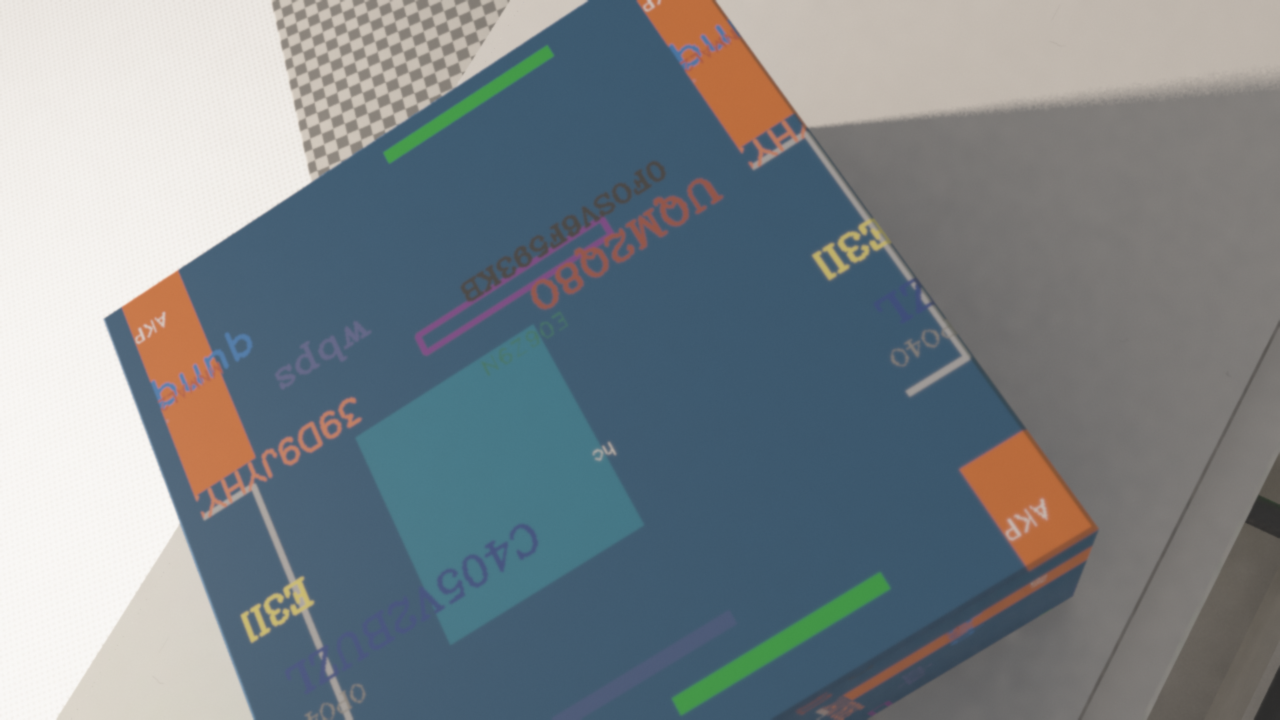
nearer the camera, pixel column 14, row 685 or pixel column 441, row 173:
pixel column 441, row 173
pixel column 1244, row 531 depth from viewpoint:
479 mm
depth reading for pixel column 349, row 430:
225 mm
camera-to-pixel column 723, row 65 distance:
227 mm
pixel column 938, row 229 distance from viewpoint:
290 mm
Euclidean distance pixel column 723, row 65 to pixel column 441, row 173:
57 mm
pixel column 104, row 677 distance from viewpoint:
312 mm
